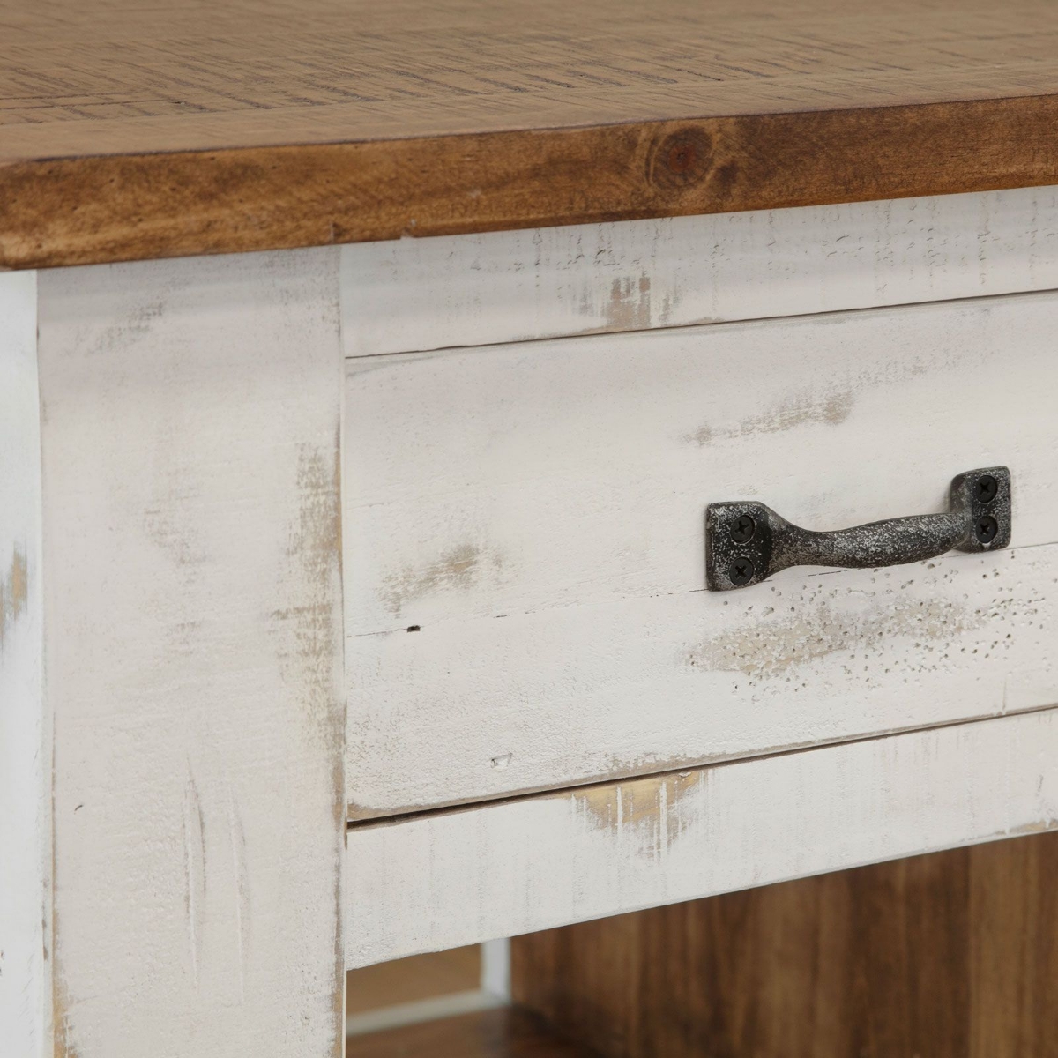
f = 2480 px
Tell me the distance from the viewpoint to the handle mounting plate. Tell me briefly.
I'd say 73.8 cm.
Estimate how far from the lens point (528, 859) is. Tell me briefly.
Depth: 73.2 cm.
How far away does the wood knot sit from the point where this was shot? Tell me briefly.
I'd estimate 66.9 cm.
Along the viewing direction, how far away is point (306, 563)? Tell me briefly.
It's 67.7 cm away.
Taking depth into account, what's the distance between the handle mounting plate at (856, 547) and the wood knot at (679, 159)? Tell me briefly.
About 13.8 cm apart.
